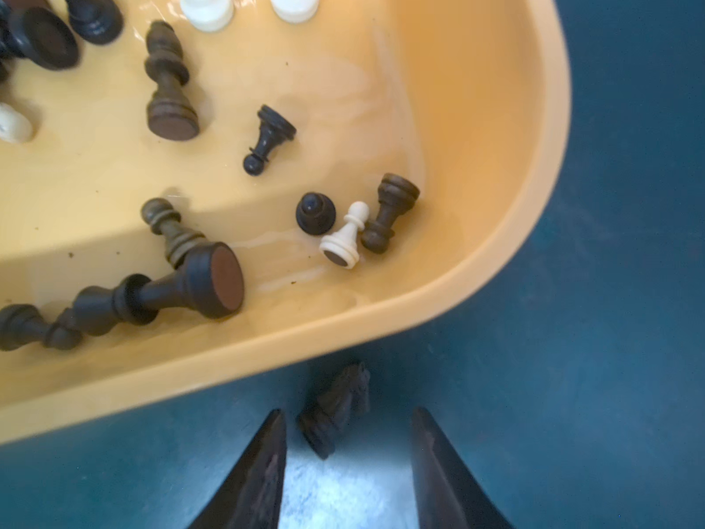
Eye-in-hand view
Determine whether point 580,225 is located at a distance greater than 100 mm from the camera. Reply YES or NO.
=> YES
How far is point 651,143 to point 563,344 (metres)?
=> About 0.094 m.
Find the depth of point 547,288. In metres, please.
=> It's about 0.131 m away.
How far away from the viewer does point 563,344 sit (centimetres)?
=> Approximately 12.9 cm.
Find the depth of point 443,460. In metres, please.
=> 0.073 m.
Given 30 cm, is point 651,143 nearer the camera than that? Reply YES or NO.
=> YES
